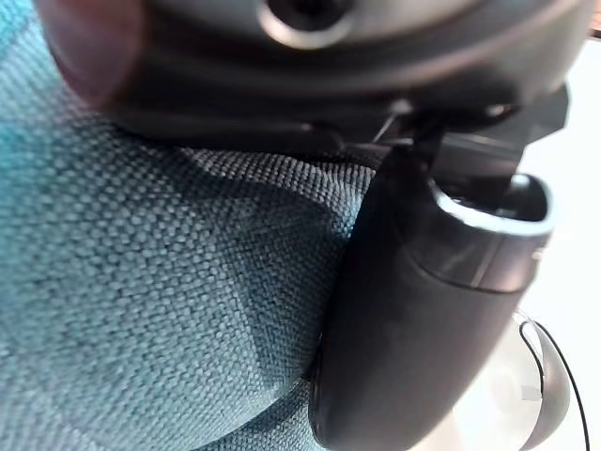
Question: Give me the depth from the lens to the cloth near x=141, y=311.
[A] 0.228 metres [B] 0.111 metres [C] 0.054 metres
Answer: [C] 0.054 metres

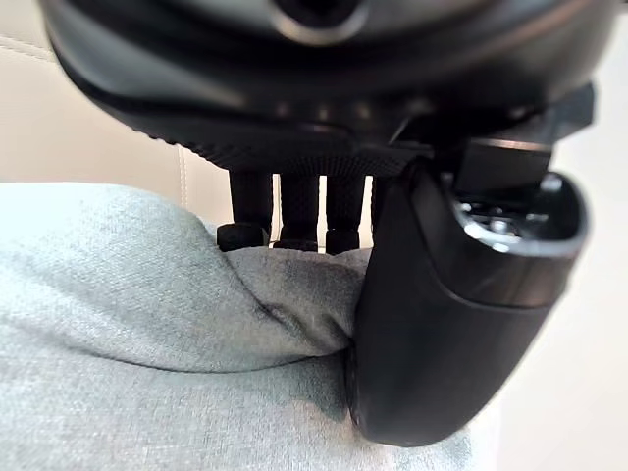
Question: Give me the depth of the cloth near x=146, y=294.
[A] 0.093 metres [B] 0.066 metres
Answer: [B] 0.066 metres

